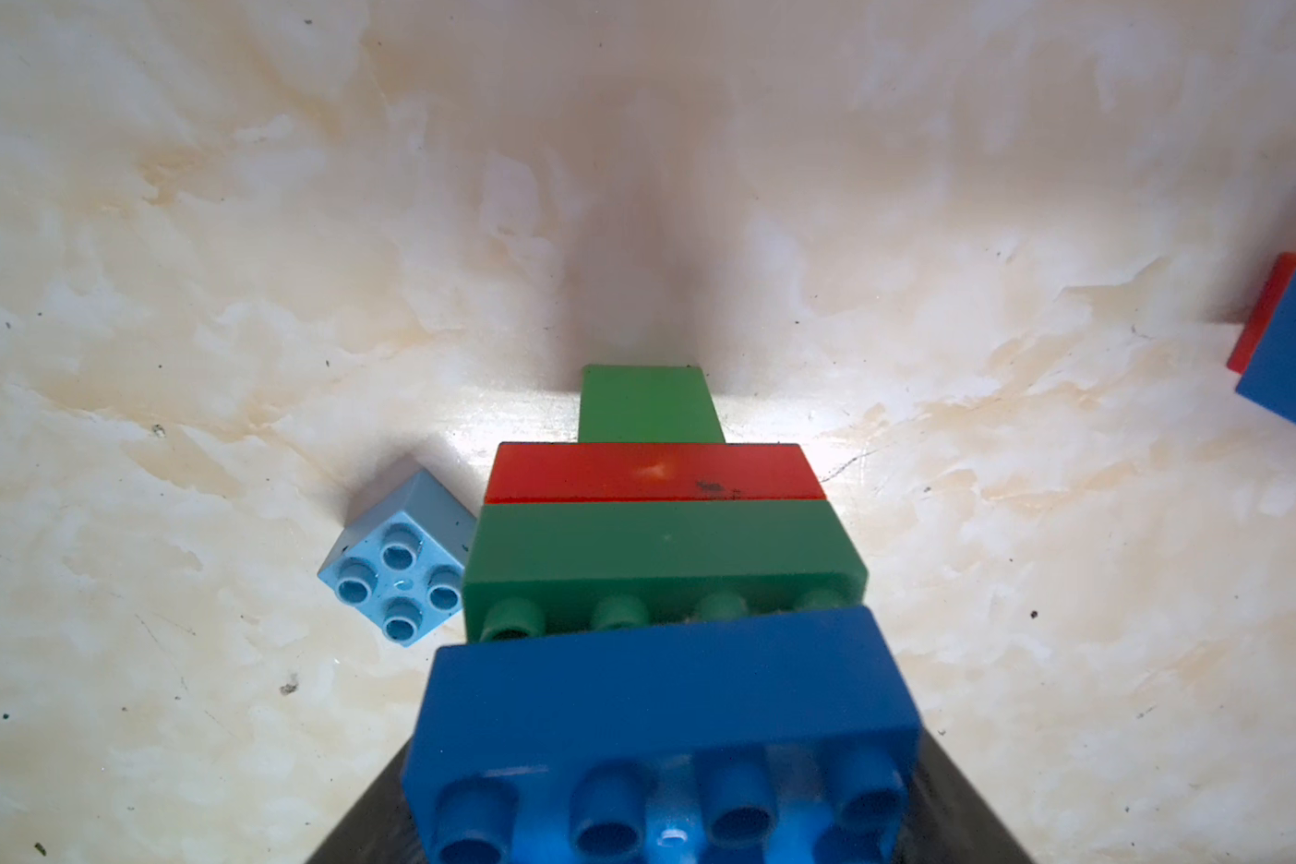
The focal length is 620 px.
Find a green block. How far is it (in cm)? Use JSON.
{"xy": [610, 564], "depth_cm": 9.8}
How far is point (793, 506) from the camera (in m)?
0.11
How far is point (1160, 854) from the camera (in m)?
0.29
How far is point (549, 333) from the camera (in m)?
0.16
